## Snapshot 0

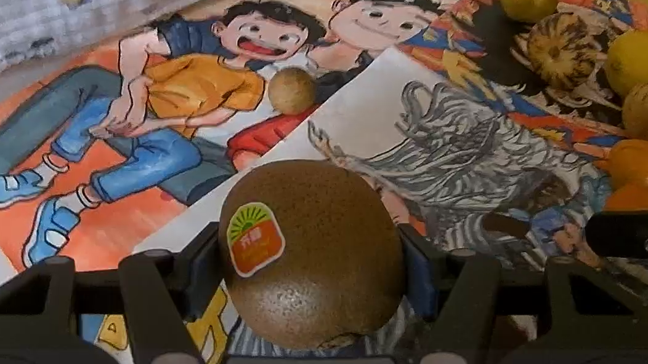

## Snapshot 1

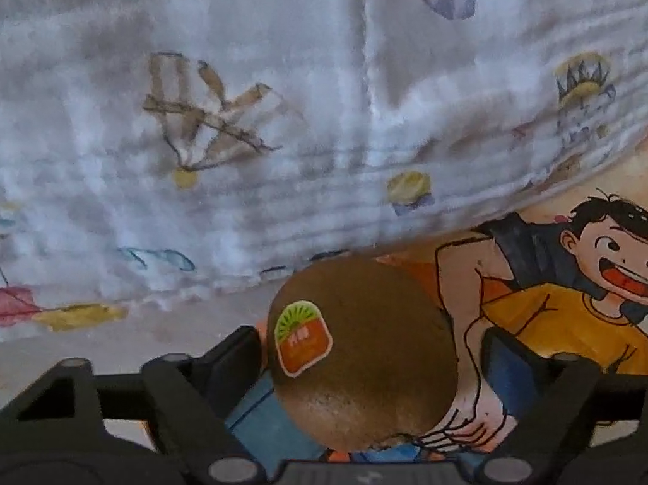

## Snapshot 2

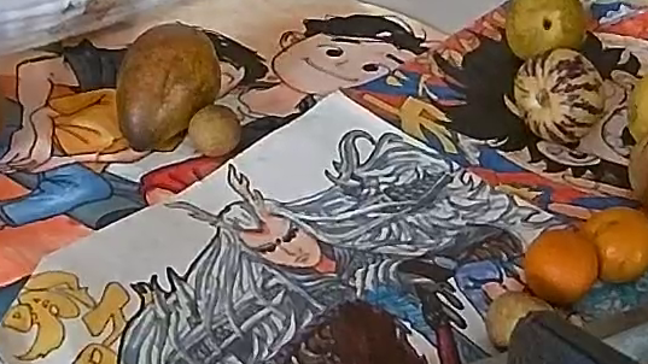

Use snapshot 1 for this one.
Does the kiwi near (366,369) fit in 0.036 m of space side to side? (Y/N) N
